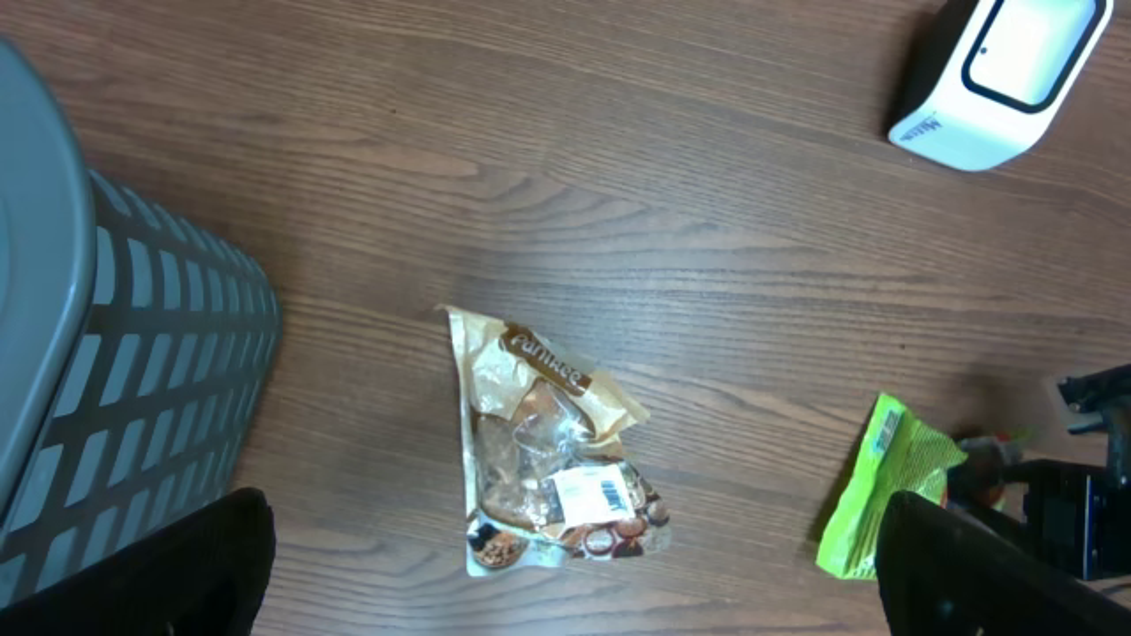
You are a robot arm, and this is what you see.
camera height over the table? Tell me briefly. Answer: The camera is 0.43 metres above the table.
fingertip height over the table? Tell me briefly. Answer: To bring its tips level with the table, the hand must descend 0.33 metres.
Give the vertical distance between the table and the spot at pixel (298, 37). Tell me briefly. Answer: Relative to the table, the height of the spot at pixel (298, 37) is 0.00 metres.
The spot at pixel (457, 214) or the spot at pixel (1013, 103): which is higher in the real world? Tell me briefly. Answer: The one that's higher is the spot at pixel (1013, 103).
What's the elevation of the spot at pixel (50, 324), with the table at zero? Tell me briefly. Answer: Relative to the table, the height of the spot at pixel (50, 324) is 0.27 metres.
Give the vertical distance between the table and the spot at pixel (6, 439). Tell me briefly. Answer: Relative to the table, the height of the spot at pixel (6, 439) is 0.27 metres.
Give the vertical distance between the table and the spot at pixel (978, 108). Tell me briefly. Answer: Measured up from the table, the spot at pixel (978, 108) is at 0.06 metres.
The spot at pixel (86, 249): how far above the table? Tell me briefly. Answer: Measured up from the table, the spot at pixel (86, 249) is at 0.26 metres.
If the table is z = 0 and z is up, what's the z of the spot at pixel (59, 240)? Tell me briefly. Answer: Relative to the table, the height of the spot at pixel (59, 240) is 0.27 metres.
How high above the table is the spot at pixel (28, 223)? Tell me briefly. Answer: The spot at pixel (28, 223) is 0.27 metres above the table.
